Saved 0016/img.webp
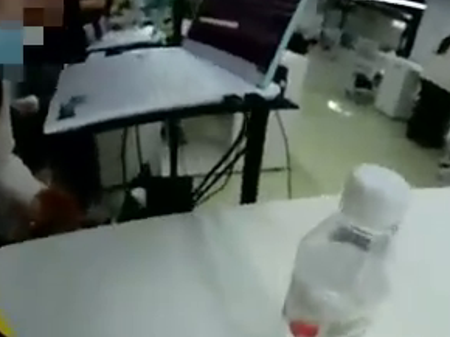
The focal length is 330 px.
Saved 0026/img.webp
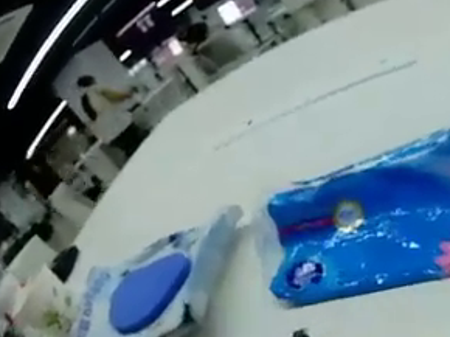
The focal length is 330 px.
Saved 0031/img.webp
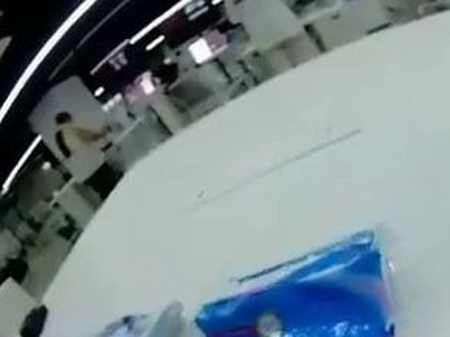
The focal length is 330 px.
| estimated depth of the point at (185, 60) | 3291 mm |
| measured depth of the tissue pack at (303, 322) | 177 mm |
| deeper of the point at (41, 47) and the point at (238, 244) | the point at (41, 47) |
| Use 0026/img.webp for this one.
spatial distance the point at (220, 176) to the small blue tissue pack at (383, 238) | 243 mm |
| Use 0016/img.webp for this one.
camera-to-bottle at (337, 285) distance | 155 mm |
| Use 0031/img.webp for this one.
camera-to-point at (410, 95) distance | 368 mm |
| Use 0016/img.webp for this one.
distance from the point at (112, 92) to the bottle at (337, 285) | 337 mm |
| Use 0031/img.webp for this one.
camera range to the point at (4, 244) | 3850 mm |
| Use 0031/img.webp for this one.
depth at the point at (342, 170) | 313 mm |
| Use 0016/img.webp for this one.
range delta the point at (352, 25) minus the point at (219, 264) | 3921 mm |
